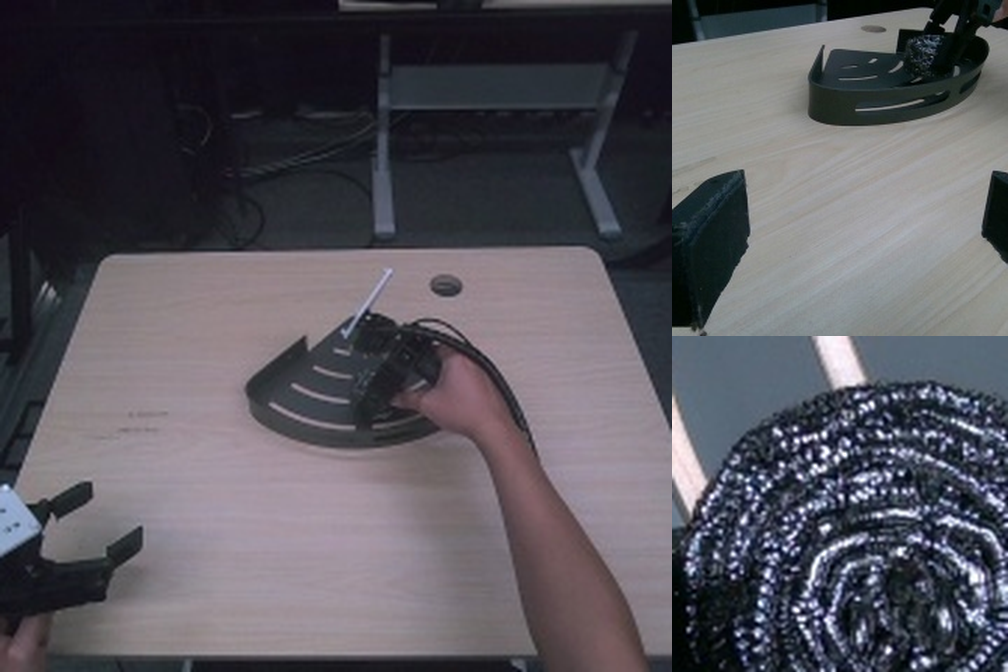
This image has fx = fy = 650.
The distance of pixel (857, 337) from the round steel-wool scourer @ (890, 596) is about 0.088 m.
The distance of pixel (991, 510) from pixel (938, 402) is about 0.013 m.
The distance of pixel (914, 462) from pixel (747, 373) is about 0.081 m.
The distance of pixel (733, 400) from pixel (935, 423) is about 0.079 m.
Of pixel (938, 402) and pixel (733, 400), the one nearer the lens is pixel (938, 402).
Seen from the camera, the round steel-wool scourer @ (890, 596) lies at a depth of 0.067 m.
